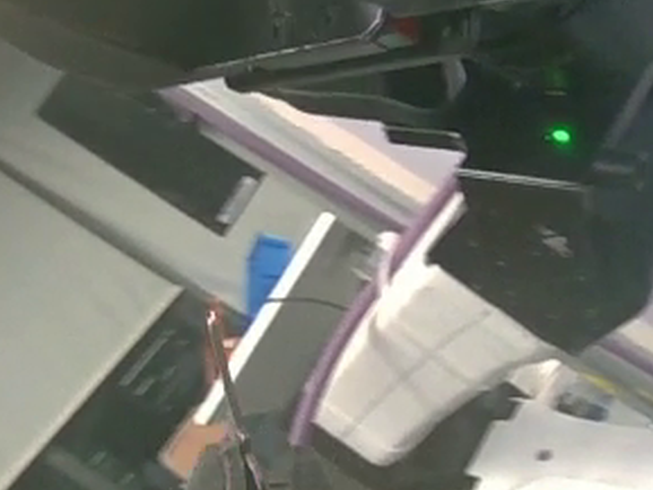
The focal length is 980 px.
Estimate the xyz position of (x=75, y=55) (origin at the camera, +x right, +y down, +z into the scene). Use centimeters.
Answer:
(-4.0, -3.0, 15.7)

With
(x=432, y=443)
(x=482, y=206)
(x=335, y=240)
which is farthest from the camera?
(x=335, y=240)

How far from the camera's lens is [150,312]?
9.871 ft

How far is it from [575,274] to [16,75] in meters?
3.37

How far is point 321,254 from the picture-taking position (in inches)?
36.07

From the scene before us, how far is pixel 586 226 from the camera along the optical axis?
0.26m

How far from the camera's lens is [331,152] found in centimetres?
71.0

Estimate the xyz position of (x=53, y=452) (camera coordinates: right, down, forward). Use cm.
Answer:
(-75.6, 57.3, 262.8)

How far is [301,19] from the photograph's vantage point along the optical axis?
0.16m

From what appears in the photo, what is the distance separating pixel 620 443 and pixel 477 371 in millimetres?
93

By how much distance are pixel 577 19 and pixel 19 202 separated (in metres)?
3.06

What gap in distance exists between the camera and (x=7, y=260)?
2942 millimetres

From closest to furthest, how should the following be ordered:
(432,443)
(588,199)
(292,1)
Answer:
(292,1) → (588,199) → (432,443)

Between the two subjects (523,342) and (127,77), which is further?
(523,342)

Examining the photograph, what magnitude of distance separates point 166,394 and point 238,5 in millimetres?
2795

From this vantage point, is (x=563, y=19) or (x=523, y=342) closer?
(x=563, y=19)

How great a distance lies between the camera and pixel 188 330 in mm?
3031

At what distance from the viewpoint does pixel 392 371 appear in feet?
1.34

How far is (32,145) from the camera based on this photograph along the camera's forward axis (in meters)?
3.20

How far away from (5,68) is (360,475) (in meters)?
3.22

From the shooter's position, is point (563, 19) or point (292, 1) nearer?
point (292, 1)

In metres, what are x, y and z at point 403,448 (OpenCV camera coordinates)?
(0.035, 0.094, 0.448)

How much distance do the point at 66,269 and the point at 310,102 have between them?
2828mm
